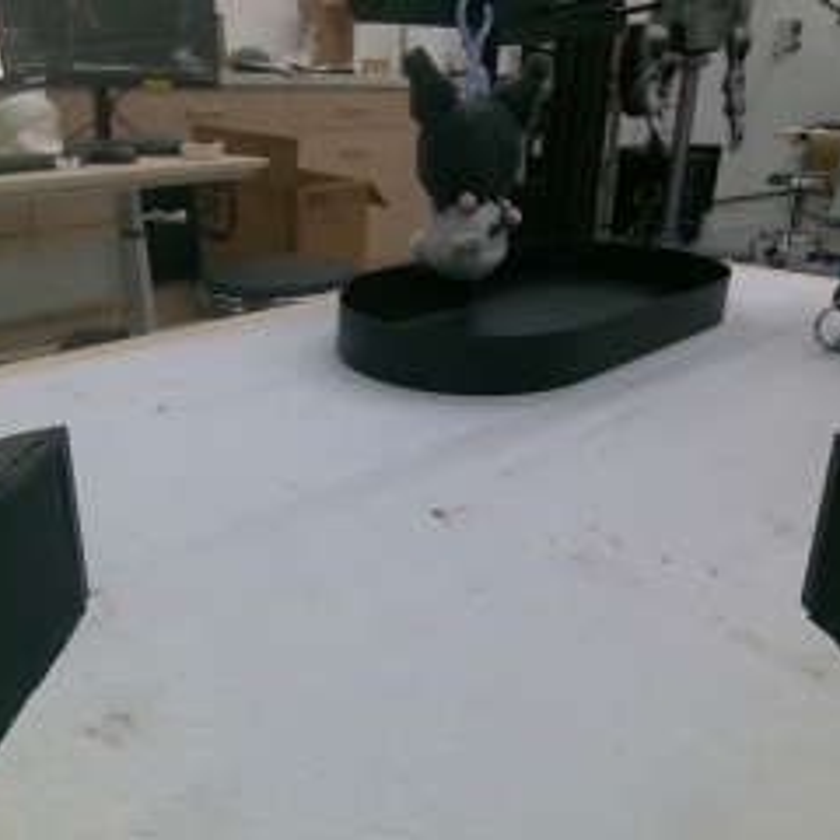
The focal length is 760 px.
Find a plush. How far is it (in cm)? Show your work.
Pixel: (474, 124)
Opposite edges: (465, 278), (476, 93)
Span in the image = √((476 − 465)² + (278 − 93)²) = 185 px
Real span ≈ 11.1 cm
Distance = focal length × real span ÷ span in the image = 760 × 11.1 ÷ 185 = 45.6 cm
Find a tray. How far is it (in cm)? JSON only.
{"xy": [421, 337], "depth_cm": 36.3}
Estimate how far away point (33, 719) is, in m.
0.176
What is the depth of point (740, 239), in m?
3.801
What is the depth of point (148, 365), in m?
0.411
